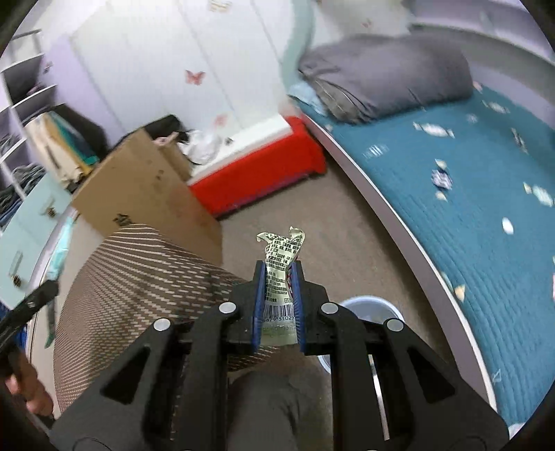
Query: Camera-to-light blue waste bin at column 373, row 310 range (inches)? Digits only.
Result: 21.7
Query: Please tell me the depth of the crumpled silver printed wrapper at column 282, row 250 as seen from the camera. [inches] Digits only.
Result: 5.0
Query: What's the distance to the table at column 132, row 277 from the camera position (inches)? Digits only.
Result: 10.3
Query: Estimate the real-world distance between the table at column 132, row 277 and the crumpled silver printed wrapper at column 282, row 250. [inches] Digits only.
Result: 10.7
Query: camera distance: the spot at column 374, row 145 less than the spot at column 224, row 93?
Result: yes
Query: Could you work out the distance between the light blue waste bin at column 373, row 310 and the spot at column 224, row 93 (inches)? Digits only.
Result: 54.4
